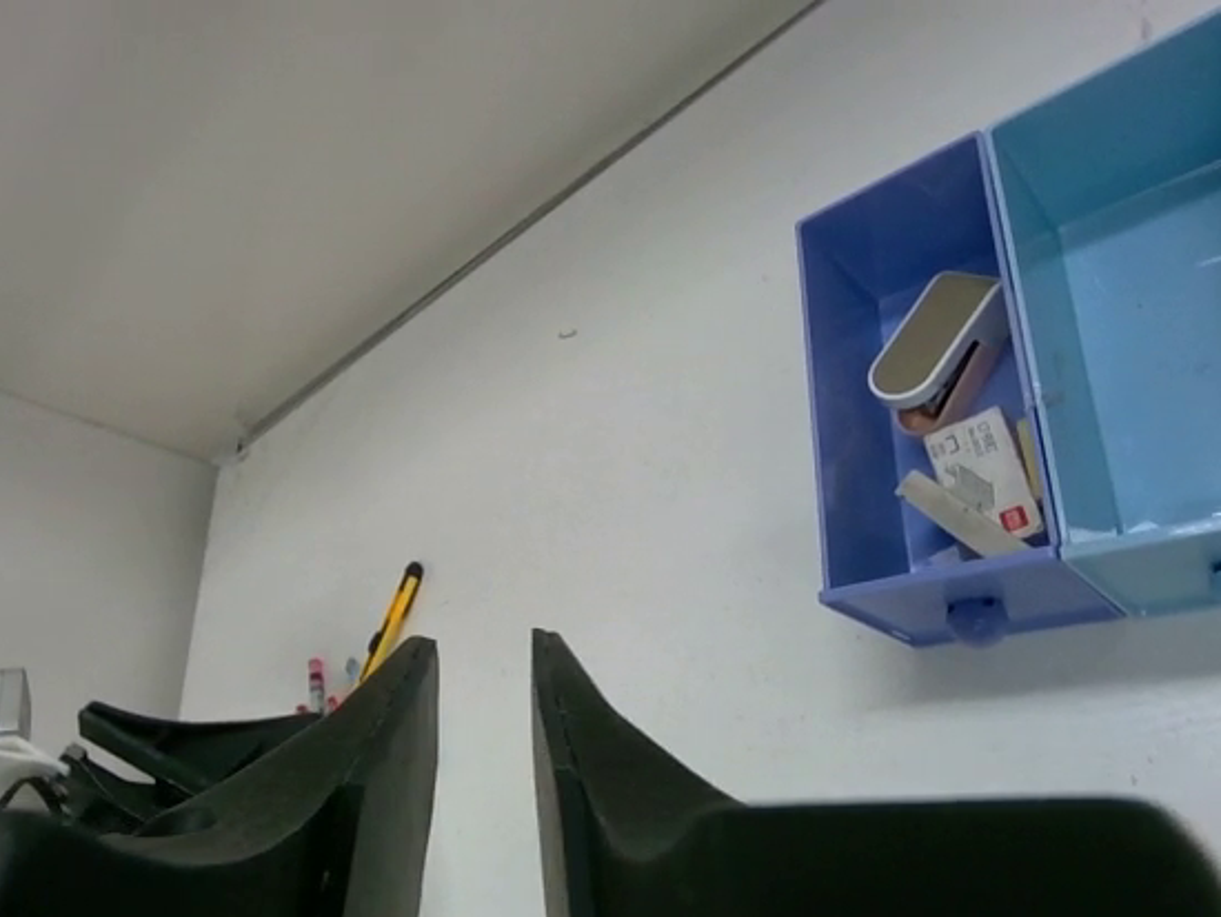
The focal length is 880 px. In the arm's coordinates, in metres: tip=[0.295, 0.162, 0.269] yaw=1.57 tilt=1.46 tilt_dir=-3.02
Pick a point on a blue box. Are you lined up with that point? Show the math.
Blue box: at (1111, 167)
Going straight down, the gripper lands at: (1033, 846)
Error right in the picture ≈ 0.105 m
Error up in the picture ≈ 0.218 m
Picture right, in the arm's axes = (cos(yaw), sin(yaw)) = (cos(1.57), sin(1.57)) = (0.001, 1.000)
Picture up, in the arm's axes = (-sin(yaw), cos(yaw)) = (-1.000, 0.001)
Move = error right × picture right + error up × picture up = 0.105 × (0.001, 1.000) + 0.218 × (-1.000, 0.001) = (-0.218, 0.105) m
Target = tip + move = (0.295, 0.162) + (-0.218, 0.105) = (0.077, 0.267) m
Length of the move = √((-0.218)² + 0.105²) = 0.242 m
Lined up (within 0.02 m)? 0.242 ≥ 0.02, so no
